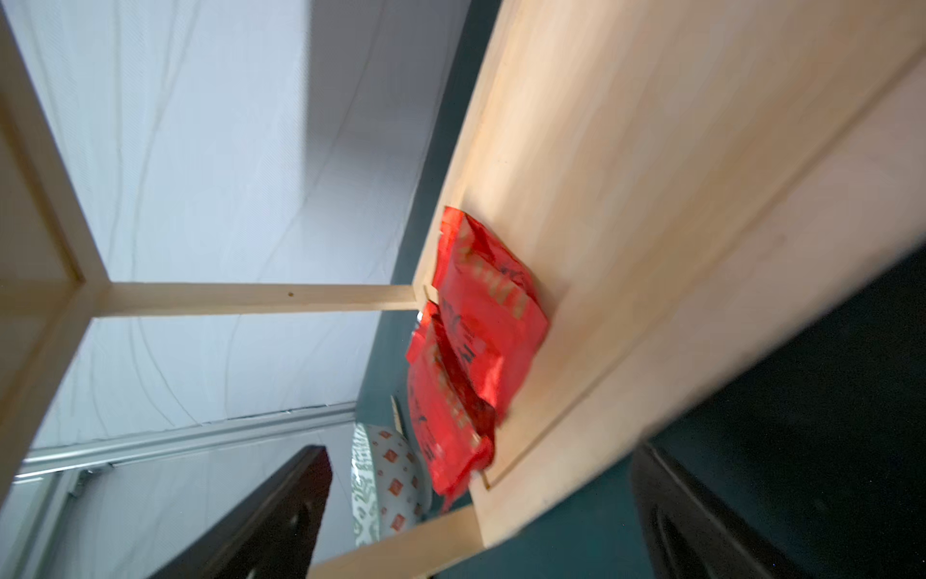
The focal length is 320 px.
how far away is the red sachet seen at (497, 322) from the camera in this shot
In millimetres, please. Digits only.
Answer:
142
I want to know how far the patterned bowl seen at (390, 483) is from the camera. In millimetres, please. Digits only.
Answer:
253
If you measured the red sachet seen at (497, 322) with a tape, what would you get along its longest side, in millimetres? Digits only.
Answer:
99
